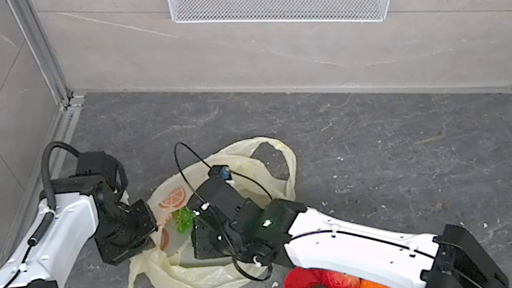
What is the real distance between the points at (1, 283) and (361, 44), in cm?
90.8
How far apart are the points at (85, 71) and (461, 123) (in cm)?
93.7
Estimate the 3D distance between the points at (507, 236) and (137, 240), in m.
0.72
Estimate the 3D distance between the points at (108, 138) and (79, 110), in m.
0.14
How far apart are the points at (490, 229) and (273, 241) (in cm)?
59.4
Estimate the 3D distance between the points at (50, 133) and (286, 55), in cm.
62.3
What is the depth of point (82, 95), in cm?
124.2
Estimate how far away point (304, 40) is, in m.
1.16
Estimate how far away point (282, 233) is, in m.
0.61
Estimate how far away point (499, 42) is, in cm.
115.3
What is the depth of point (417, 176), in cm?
106.8
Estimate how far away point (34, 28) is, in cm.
108.0
